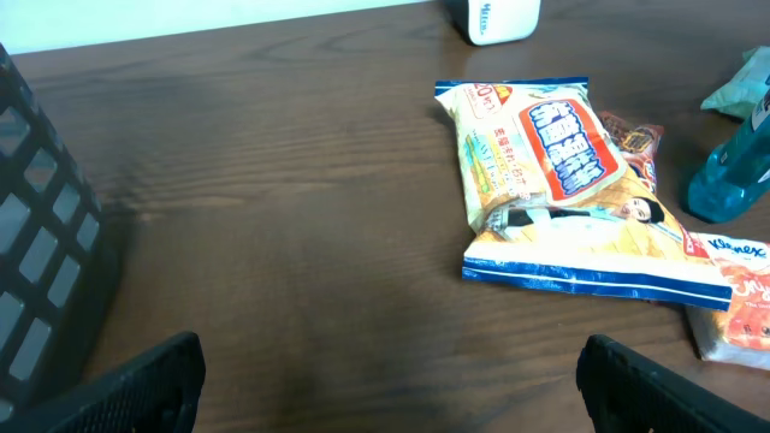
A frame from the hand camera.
Which way is the yellow snack bag seen at (581, 235), left or right of the gripper jaws?
right
How far is it, along the gripper's heading, from the fingertips to the yellow snack bag seen at (581, 235) in m?
about 0.111 m
To aim at the pale green packet seen at (734, 100), where should the TCP go, across and up or down in m?
0.305 m right; 0.014 m up
how much left or right till im lined up with the blue mouthwash bottle seen at (730, 181)
Give it in m.
0.233 m right
How far away does the blue mouthwash bottle seen at (730, 181) sit from the point where this was shot in m?
about 0.262 m
Quick one: depth of the pale green packet seen at (734, 100) in m?
about 0.341 m
